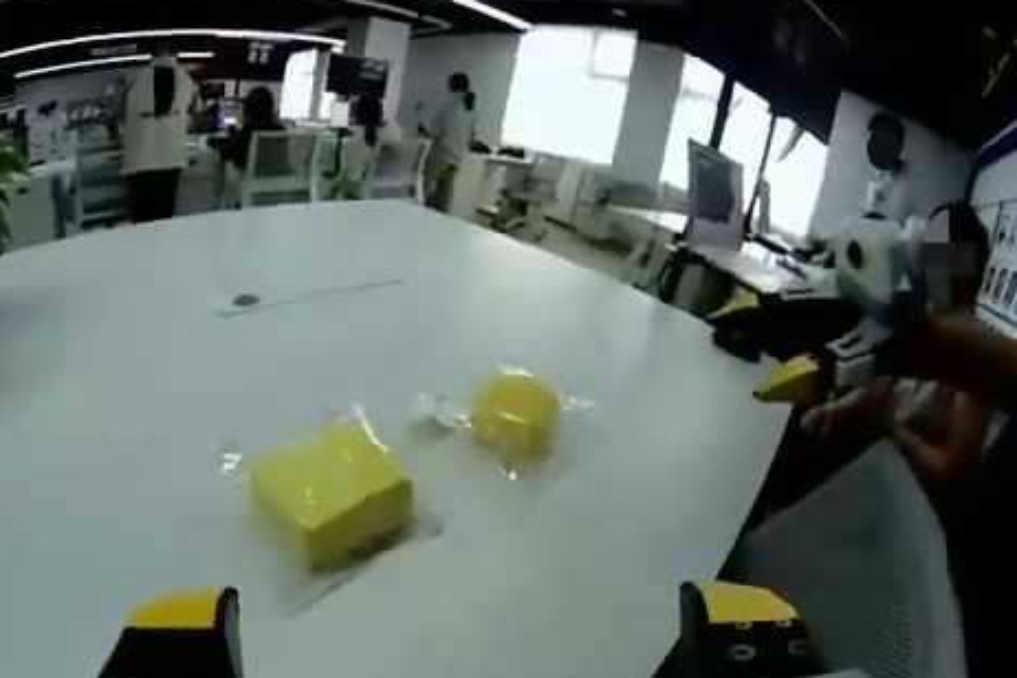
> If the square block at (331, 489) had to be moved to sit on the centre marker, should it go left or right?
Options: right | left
right
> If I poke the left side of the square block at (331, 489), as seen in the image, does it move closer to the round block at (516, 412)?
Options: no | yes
yes
